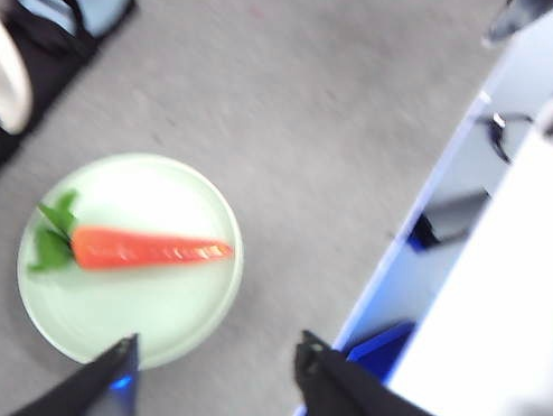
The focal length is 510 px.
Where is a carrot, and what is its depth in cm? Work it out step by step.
Location: (100, 248)
Edges: (71, 246), (227, 257)
Span in pixels = √((227 - 71)² + (257 - 246)²) = 156 px
Physical span ≈ 14.1 cm
Depth = focal length × physical span / span in pixels = 510 × 14.1 / 156 = 46.1 cm
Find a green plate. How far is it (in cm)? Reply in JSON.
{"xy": [174, 306], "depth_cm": 46.3}
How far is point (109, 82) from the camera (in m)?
0.552
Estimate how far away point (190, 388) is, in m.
0.441
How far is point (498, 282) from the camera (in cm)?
43.4
